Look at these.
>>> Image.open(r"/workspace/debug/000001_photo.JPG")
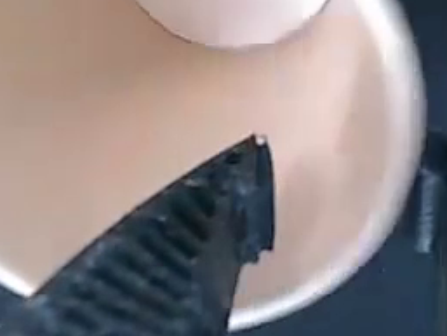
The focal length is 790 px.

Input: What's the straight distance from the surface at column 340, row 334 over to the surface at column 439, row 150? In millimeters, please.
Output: about 110 millimeters
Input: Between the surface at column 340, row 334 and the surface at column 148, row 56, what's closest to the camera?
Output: the surface at column 148, row 56
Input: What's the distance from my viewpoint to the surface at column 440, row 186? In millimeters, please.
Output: about 122 millimeters
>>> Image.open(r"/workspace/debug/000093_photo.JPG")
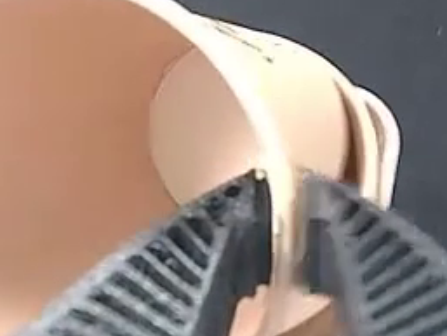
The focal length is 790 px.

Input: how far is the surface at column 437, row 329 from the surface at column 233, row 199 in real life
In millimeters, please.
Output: about 40 millimeters
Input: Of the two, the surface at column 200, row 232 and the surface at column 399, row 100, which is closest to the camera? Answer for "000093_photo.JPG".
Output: the surface at column 200, row 232
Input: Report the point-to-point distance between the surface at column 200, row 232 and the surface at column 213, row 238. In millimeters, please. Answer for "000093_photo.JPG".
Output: about 3 millimeters
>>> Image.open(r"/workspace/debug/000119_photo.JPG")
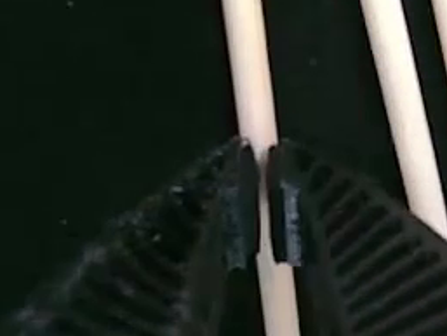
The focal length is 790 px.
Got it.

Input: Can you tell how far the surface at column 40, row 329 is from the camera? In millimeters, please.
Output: about 96 millimeters
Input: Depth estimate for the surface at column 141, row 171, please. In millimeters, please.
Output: about 124 millimeters
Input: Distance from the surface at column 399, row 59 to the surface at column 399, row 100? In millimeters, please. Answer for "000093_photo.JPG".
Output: about 22 millimeters
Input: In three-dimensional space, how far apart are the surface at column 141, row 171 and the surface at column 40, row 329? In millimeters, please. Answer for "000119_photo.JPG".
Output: about 34 millimeters
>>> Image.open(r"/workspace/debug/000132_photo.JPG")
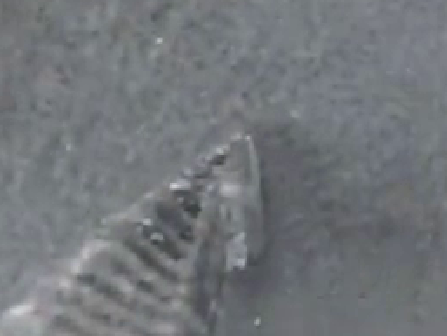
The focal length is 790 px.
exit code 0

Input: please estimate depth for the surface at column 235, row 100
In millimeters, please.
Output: about 126 millimeters
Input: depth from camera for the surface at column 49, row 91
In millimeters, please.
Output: about 123 millimeters
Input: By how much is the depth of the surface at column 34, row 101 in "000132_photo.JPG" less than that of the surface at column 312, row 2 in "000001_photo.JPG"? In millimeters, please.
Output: 59 millimeters
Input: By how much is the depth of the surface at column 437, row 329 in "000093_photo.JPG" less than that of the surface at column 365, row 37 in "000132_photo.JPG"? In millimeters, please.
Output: 30 millimeters
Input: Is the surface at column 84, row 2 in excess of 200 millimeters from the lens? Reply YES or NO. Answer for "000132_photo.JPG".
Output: NO
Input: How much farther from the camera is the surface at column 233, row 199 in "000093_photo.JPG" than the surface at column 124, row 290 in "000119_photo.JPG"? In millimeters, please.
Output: 23 millimeters
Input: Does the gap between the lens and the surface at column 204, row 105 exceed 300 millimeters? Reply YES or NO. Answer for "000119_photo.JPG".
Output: NO
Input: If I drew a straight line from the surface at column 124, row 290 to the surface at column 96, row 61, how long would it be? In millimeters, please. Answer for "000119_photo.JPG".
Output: about 35 millimeters
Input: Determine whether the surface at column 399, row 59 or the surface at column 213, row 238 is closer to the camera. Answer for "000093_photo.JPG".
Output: the surface at column 213, row 238
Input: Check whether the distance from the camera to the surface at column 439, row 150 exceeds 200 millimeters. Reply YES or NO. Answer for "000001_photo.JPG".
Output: NO
